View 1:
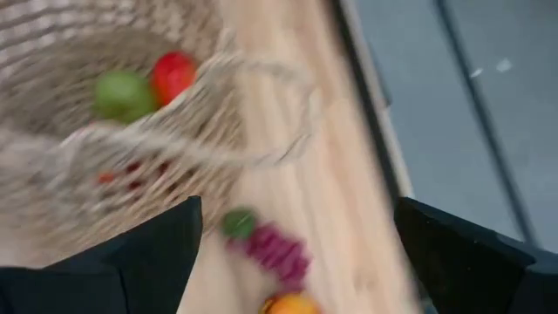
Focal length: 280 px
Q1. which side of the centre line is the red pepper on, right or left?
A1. Left.

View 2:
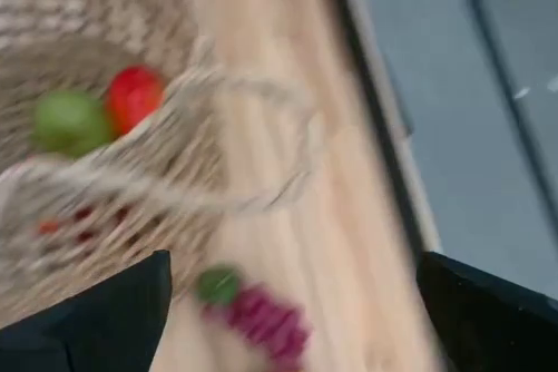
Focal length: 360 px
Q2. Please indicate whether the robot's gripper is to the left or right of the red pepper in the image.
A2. Right.

